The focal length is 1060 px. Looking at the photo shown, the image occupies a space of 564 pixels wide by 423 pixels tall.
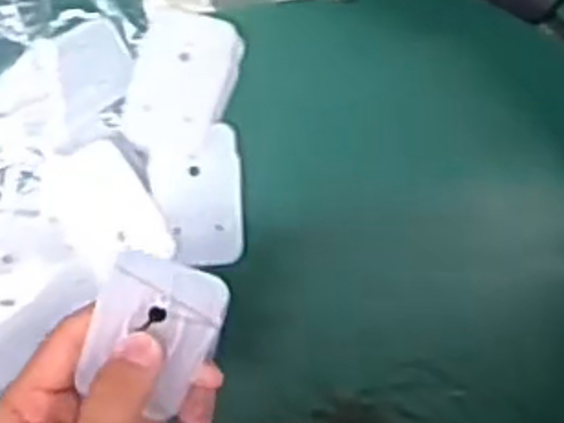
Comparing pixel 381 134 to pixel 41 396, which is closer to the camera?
pixel 41 396

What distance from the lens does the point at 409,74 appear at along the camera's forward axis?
0.530m

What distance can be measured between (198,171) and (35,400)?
0.524 feet

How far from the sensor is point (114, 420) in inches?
15.08

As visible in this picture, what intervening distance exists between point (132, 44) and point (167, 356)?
18.7cm

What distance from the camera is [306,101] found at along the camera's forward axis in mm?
525

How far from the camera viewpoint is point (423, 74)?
0.531 meters

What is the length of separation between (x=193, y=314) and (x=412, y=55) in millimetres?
202

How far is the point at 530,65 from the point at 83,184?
0.222 meters

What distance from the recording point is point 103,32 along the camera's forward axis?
51.2cm

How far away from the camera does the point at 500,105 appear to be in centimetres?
53.1

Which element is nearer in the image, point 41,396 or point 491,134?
point 41,396

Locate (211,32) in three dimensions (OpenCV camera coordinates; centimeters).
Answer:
(-3.4, -8.7, 51.1)

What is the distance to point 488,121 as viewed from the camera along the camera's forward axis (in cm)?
53.3

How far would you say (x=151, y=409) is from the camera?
395 millimetres

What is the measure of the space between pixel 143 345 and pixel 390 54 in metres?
0.216

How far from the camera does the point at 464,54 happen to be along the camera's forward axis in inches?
20.82

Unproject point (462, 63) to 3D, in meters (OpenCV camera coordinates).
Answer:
(0.086, -0.072, 0.529)

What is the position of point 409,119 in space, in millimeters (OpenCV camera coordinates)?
(62, -45, 533)

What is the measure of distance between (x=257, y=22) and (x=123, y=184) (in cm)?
10.1
